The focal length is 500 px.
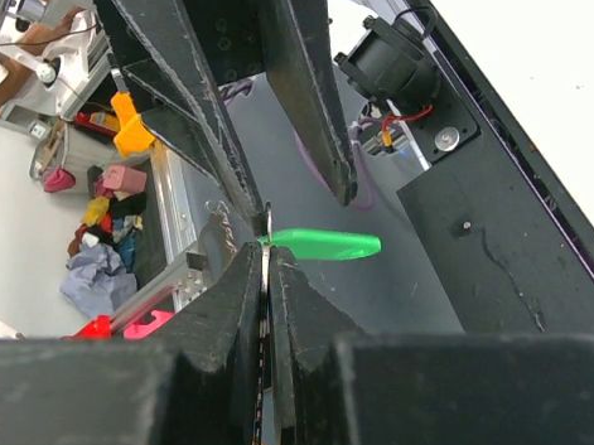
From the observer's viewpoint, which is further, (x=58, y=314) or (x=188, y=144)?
(x=58, y=314)

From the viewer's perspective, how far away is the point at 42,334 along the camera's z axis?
2201 millimetres

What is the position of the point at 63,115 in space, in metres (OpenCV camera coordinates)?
(-0.669, -0.307, 1.374)

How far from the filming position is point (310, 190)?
71.9 cm

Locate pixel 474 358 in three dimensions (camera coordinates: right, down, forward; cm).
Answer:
(1.2, 0.9, 3.4)

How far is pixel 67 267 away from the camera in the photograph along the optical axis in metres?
2.462

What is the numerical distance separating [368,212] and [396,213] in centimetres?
4.1

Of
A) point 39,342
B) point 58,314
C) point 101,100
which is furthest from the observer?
point 58,314

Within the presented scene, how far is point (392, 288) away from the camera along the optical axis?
0.600 meters

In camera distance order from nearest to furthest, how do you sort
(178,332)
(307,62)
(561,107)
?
(178,332), (307,62), (561,107)

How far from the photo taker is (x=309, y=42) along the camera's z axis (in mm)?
146

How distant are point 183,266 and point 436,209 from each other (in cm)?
45.3

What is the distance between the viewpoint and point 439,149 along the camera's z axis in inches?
23.24

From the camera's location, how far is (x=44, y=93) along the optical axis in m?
1.394

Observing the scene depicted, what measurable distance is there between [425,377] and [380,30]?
0.517 metres

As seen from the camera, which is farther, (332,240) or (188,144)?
(188,144)

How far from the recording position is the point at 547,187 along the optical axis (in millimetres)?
512

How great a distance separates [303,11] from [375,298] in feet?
1.645

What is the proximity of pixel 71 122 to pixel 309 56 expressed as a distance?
2.809 m

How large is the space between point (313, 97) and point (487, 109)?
50.1cm

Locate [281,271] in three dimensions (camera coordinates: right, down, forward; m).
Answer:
(-0.004, 0.011, 0.116)

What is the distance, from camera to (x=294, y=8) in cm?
14.4
